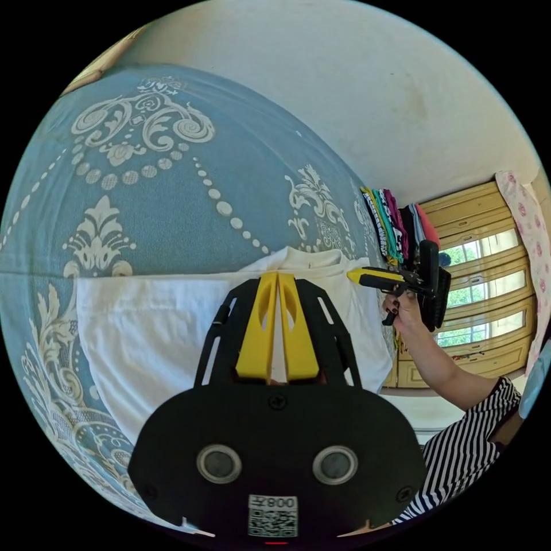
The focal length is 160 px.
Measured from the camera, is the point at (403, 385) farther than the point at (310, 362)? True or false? true
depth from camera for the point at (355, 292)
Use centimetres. 33.2 cm
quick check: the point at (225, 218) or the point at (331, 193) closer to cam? the point at (225, 218)
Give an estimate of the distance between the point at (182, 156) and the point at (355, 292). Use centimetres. 38.9 cm
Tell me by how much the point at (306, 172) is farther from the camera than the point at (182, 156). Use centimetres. 17.8 cm
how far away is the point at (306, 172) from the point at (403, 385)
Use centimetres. 200.7 cm
